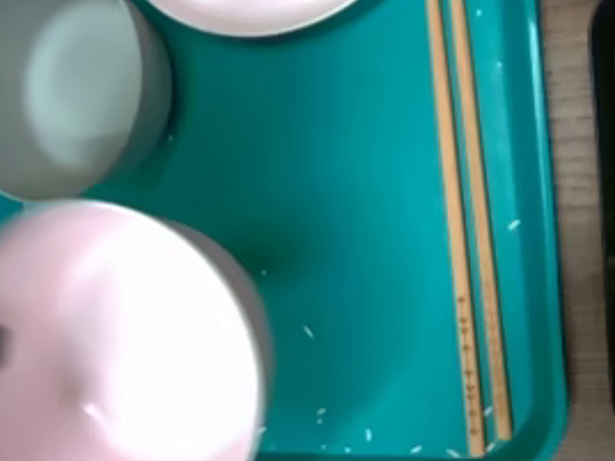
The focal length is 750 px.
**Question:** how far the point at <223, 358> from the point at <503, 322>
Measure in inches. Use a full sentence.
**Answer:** Measured in 3D, the distance from the point at <223, 358> to the point at <503, 322> is 5.0 inches.

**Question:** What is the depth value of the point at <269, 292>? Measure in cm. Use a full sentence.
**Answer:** The point at <269, 292> is at a depth of 37.2 centimetres.

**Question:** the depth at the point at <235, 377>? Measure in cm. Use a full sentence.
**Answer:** Along the camera's viewing axis, the point at <235, 377> is 27.4 centimetres out.

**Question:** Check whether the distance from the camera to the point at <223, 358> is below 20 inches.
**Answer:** Yes

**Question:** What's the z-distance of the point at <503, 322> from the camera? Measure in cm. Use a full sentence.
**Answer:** The point at <503, 322> sits 32.9 centimetres from the camera.

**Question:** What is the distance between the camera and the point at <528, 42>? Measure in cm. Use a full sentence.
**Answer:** The point at <528, 42> lies at roughly 30.5 centimetres from the camera.

